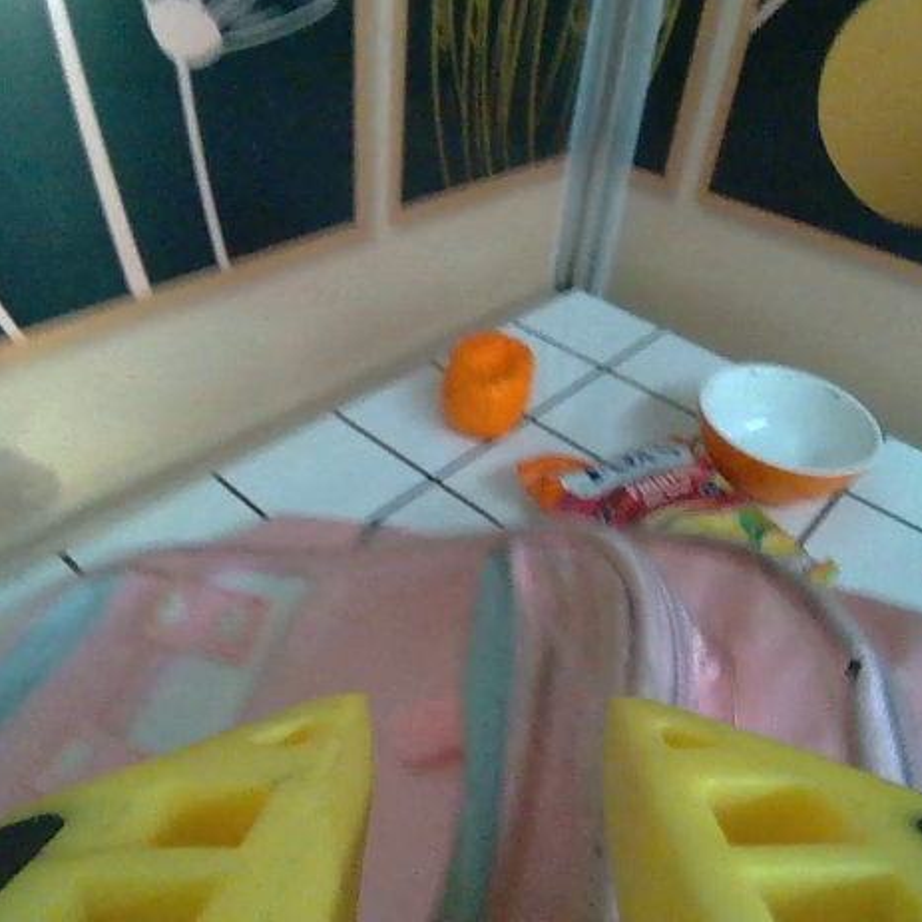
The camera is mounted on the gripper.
- Check this for me: is the orange bowl at pixel column 787, row 435 wider than 82 mm?
A: Yes
B: No
- A
- With respect to the orange bowl at pixel column 787, row 435, is the bag at pixel column 208, row 638 on the right or the left as seen in the photo?
A: right
B: left
- B
- Looking at the frame, which way is the orange bowl at pixel column 787, row 435 from the bag at pixel column 208, row 638, up or down?
A: up
B: down
- A
